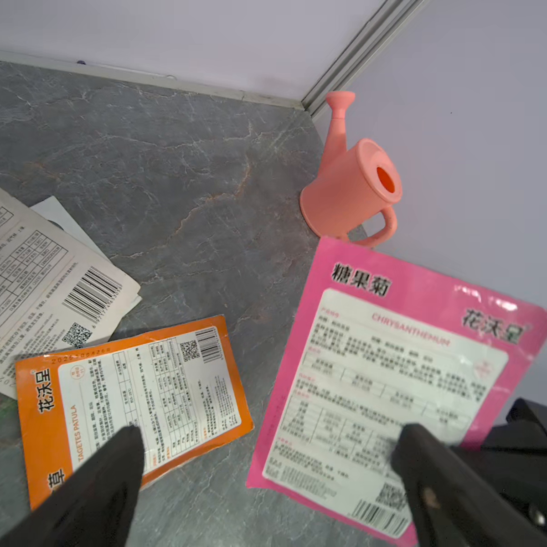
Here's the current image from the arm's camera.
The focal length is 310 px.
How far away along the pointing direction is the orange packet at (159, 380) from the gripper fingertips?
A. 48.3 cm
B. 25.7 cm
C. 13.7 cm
C. 13.7 cm
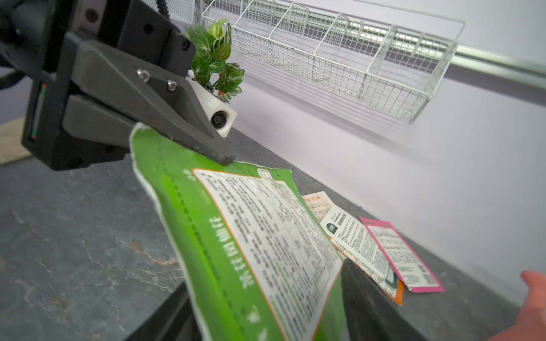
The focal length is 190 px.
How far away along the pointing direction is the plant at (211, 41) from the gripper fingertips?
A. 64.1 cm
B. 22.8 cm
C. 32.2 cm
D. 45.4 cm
C. 32.2 cm
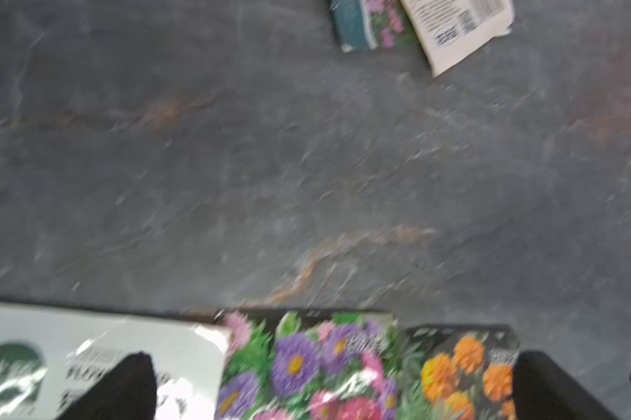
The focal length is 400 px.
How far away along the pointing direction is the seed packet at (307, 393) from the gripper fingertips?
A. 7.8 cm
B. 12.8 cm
A. 7.8 cm
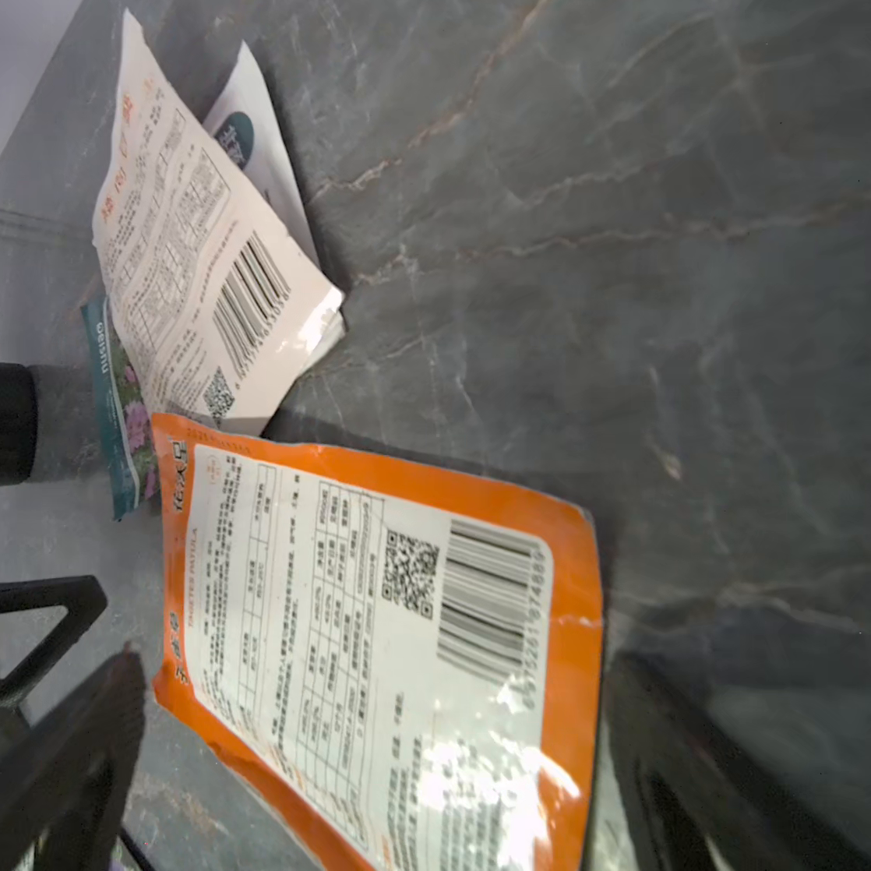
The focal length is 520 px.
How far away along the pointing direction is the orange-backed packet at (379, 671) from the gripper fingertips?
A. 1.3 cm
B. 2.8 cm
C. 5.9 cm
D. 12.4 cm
B. 2.8 cm
